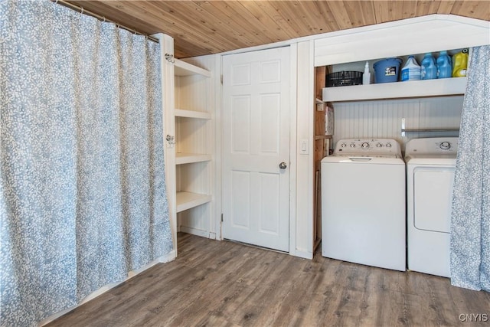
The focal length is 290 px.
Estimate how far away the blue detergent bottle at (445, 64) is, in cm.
257.0
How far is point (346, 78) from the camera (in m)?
3.016
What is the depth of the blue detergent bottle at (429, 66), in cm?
265.4
